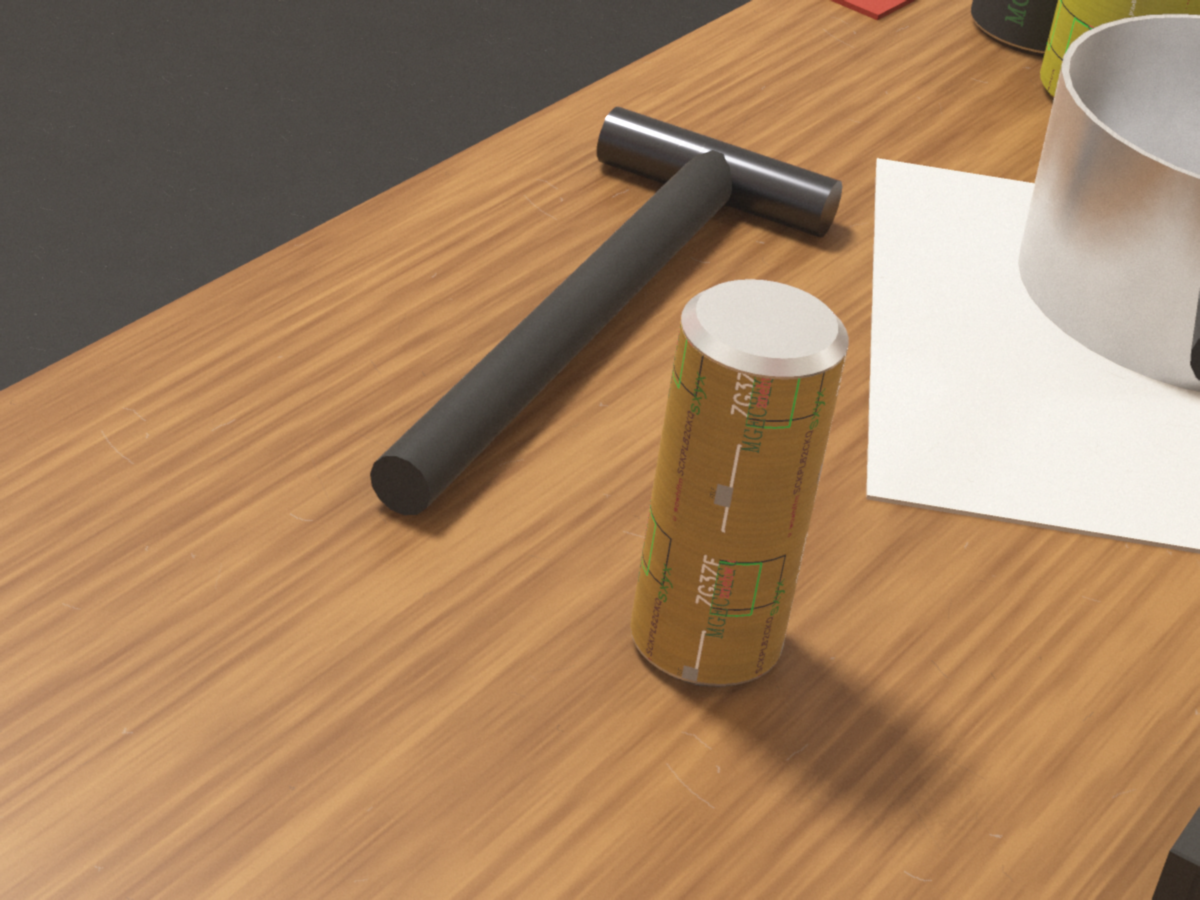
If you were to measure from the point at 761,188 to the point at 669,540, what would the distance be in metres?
0.32

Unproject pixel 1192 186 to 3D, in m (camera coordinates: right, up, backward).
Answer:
(0.235, 0.104, -0.924)

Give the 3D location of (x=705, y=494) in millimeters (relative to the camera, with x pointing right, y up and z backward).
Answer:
(33, -14, -739)

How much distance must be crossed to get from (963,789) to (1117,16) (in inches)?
19.89

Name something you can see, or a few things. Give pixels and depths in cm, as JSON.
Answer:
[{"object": "can", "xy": [736, 479], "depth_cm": 73.3}]

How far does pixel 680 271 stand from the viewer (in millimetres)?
1006

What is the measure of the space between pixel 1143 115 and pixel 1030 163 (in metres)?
0.07

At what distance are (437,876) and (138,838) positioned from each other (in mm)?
91

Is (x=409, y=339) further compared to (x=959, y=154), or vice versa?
(x=959, y=154)

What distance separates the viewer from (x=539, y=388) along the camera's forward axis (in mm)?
899

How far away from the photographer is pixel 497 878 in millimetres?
705

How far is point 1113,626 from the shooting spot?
84.1 centimetres

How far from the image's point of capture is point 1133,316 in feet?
3.17

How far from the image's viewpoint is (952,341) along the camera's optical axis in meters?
0.98

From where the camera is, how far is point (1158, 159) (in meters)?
0.93

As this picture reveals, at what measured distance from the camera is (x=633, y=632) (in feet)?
2.61

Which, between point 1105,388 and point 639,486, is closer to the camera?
point 639,486

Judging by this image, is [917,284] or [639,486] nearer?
[639,486]
